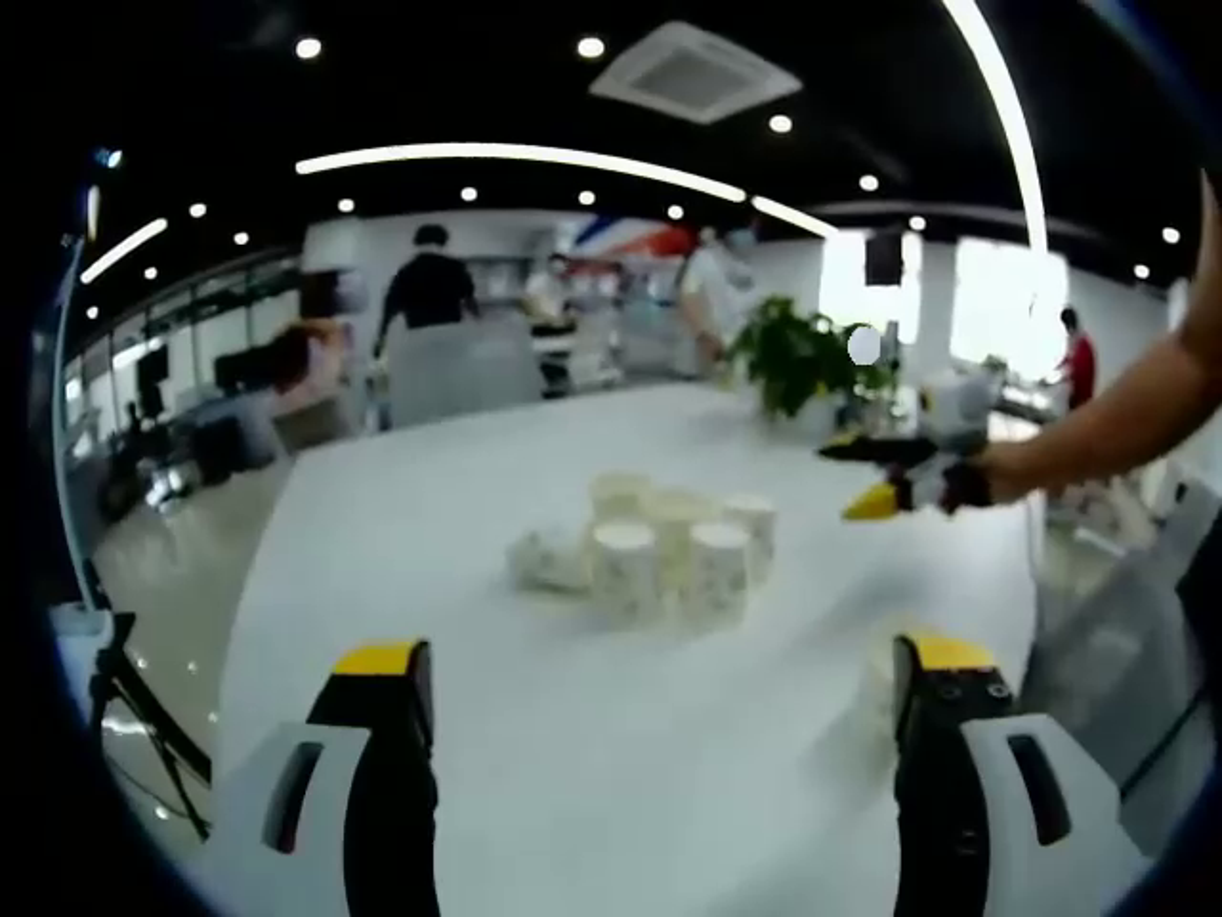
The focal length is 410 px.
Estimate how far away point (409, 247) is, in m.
3.595
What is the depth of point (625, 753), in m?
0.225
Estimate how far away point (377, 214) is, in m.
3.204
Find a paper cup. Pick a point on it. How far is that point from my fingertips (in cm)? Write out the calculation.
Where the fingertips would meet: pixel (643, 627), depth ≈ 12.4 cm
Paper cup: pixel (625, 583), depth ≈ 32.6 cm
Forward = object depth - fingertip depth = 32.6 - 12.4 = 20.2 cm
Right of the fingertips ≈ -1.9 cm
Down from the fingertips ≈ 4.3 cm
Total distance = √(forward² + right² + down²) = √(20.2² + (-1.9)² + 4.3²) = 20.7 cm
